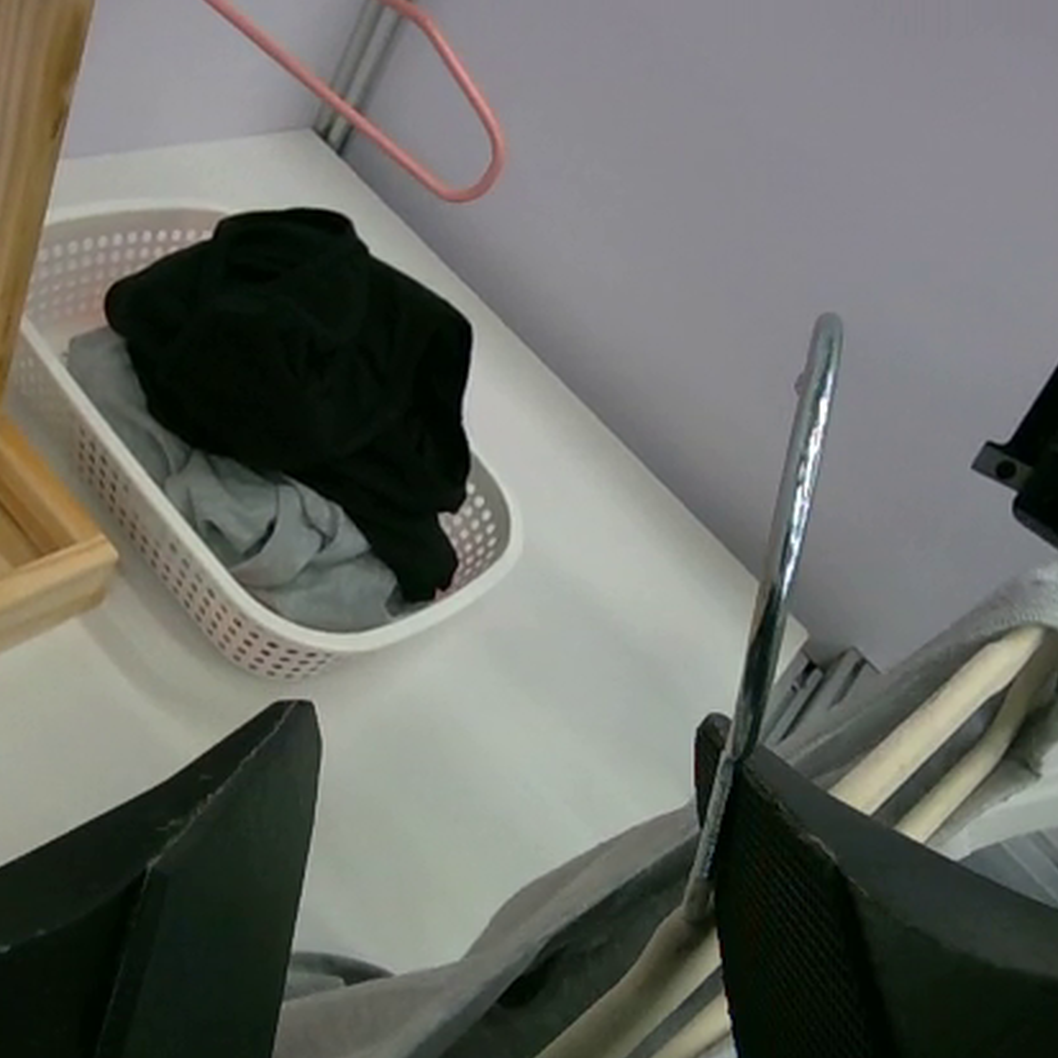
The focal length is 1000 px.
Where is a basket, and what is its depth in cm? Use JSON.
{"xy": [96, 249], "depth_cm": 64.9}
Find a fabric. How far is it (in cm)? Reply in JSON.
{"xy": [293, 354], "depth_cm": 52.5}
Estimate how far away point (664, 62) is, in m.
0.819
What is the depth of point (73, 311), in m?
0.653
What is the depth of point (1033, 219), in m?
0.720
